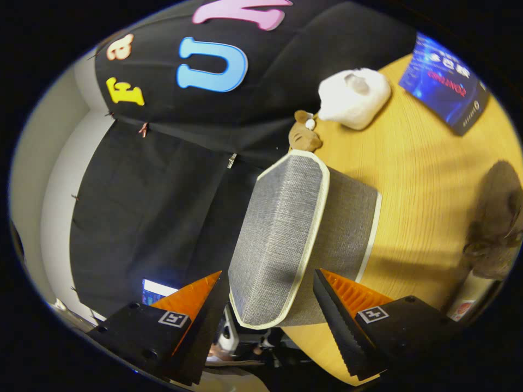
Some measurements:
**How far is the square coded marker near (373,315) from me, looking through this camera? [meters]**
approximately 0.054 meters

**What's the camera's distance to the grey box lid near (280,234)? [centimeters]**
approximately 18.9 centimeters

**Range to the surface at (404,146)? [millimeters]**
approximately 225 millimeters

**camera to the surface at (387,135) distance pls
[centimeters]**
approximately 26.6 centimeters

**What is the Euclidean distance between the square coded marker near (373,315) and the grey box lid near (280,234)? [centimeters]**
approximately 14.0 centimeters

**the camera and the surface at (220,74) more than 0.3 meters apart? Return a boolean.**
true

